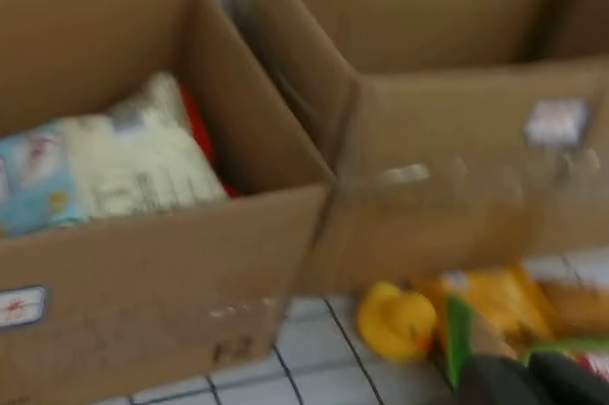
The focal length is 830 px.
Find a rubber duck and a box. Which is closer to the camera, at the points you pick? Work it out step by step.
Rubber duck: pixel (394, 318), depth ≈ 51.1 cm
Box: pixel (507, 22), depth ≈ 64.9 cm
Depths: 51.1 < 64.9
Closer to the camera: rubber duck
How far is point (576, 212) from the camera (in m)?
0.559
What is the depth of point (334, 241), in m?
0.489
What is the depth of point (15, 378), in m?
0.412
